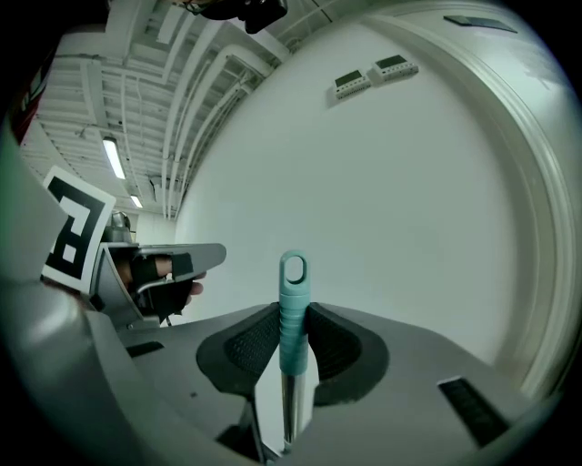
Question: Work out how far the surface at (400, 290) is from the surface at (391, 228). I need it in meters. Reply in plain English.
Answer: The vector from the surface at (400, 290) to the surface at (391, 228) has a length of 0.083 m.

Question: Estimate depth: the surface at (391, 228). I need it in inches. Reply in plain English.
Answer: From the viewpoint of this photo, the surface at (391, 228) is 6.4 in away.

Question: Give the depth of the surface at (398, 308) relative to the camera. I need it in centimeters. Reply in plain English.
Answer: The range from the camera to the surface at (398, 308) is 14.1 cm.

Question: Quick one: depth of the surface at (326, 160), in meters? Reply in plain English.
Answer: From where the picture was taken, the surface at (326, 160) is about 0.246 m away.

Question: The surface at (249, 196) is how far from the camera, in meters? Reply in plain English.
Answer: The surface at (249, 196) has a depth from the camera of 0.418 m.

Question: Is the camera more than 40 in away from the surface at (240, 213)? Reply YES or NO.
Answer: NO

